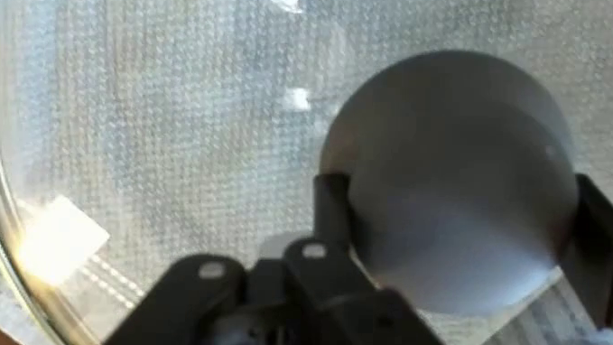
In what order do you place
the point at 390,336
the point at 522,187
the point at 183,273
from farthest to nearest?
the point at 522,187 > the point at 183,273 > the point at 390,336

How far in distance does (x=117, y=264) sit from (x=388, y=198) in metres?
0.213

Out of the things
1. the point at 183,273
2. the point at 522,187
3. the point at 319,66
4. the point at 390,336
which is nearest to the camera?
the point at 390,336

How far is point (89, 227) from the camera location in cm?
32.7

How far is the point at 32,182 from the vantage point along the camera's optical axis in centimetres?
32.1

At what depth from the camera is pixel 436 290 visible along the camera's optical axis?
0.152 metres

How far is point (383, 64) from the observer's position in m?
0.301

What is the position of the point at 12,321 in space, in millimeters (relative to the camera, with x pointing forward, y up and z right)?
(339, -74, -146)

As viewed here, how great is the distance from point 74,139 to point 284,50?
0.110 metres

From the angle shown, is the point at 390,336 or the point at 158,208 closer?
the point at 390,336

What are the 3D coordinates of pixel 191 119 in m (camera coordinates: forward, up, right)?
(0.315, 0.025, -0.054)

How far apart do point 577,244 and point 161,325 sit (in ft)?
0.322

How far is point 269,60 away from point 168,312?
21.2cm

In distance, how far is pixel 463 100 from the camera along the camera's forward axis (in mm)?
156

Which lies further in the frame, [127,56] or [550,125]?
[127,56]

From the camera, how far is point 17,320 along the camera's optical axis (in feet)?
1.111

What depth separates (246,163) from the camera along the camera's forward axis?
31.6 centimetres

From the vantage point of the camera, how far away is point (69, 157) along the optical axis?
0.321 meters

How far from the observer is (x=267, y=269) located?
128mm

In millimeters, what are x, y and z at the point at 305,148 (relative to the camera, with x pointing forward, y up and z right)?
(313, 11, 0)

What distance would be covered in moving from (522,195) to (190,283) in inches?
3.10

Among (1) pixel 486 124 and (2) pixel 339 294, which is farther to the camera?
(1) pixel 486 124

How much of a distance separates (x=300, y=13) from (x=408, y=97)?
151 millimetres
